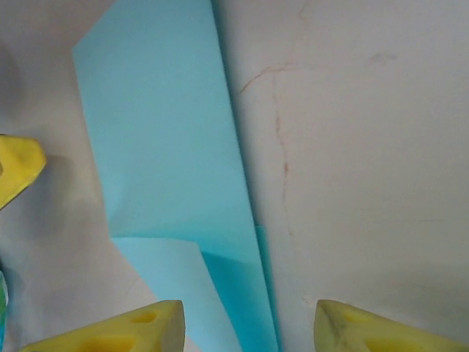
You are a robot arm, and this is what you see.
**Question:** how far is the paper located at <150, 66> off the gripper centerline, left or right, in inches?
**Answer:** Left by 1.8 inches

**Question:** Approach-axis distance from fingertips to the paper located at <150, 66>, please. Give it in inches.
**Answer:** 3.9 inches

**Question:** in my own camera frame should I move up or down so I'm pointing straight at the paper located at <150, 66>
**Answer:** Up

